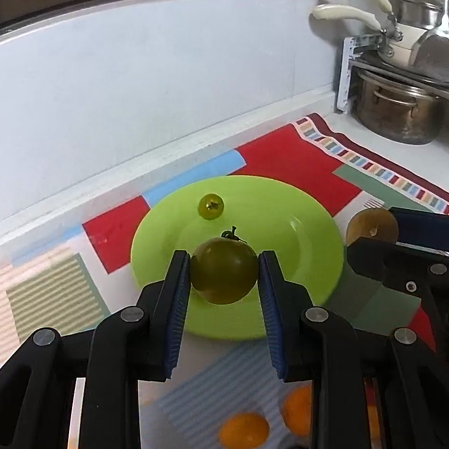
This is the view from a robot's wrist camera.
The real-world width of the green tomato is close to 2.9 cm.
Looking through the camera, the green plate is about 31.3 cm away.
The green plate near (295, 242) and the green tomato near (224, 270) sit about 21.9 cm from each other.
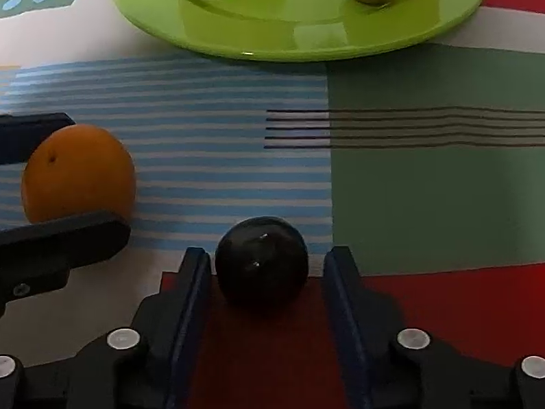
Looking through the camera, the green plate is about 19.3 cm away.
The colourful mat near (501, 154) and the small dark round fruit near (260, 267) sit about 10.7 cm from each other.
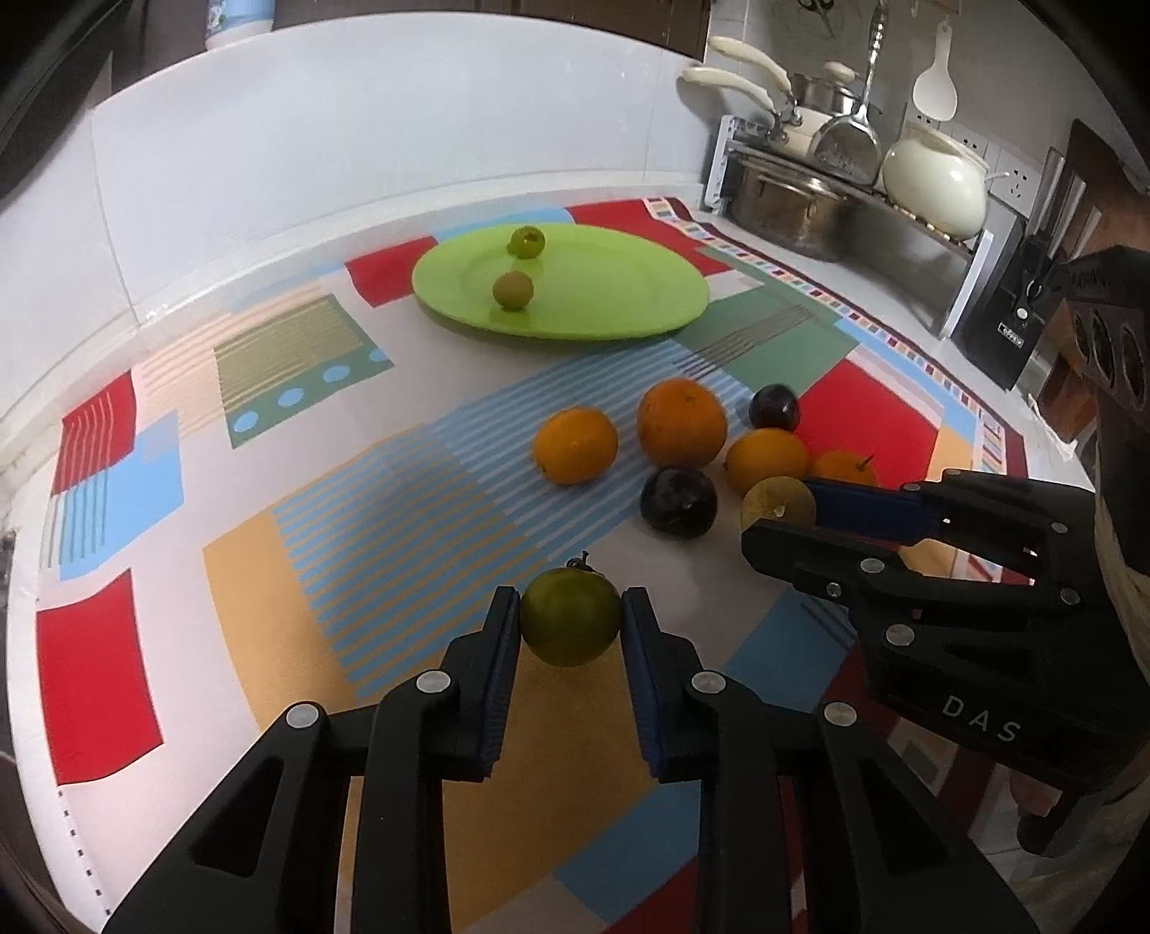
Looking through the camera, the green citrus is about 10.7 cm away.
